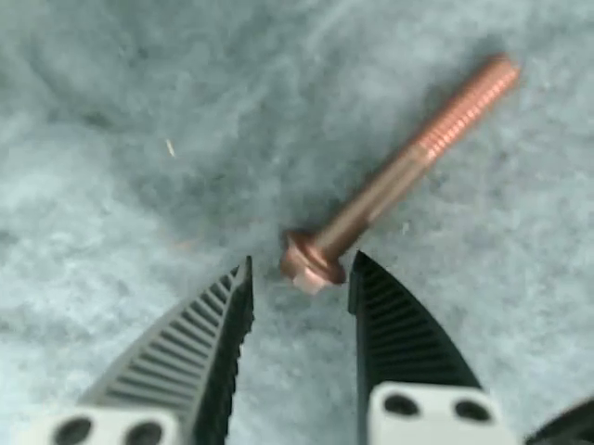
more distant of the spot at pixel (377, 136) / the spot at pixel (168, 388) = the spot at pixel (377, 136)
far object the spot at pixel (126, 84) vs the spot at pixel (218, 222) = the spot at pixel (218, 222)
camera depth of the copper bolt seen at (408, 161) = 5 in
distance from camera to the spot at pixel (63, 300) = 6 in
